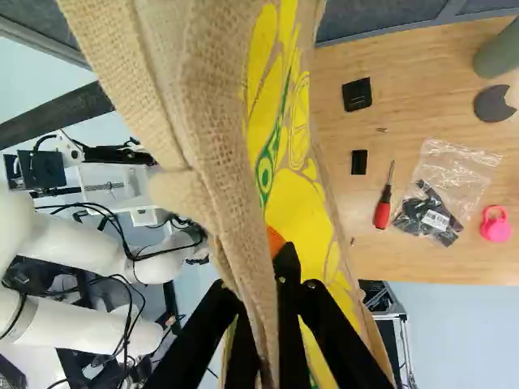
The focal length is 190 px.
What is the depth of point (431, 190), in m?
0.462
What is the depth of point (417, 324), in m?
1.158
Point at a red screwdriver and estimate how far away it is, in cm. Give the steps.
Location: (383, 211)
Opposite edges: (379, 229), (392, 160)
Size in the image = sqrt((392 - 379)^2 + (229 - 160)^2) = 70 px
Actual size: about 17.5 cm
Distance from the camera = focal length * actual size / size in the image = 190 * 17.5 / 70 = 47.5 cm
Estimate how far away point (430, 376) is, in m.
1.185
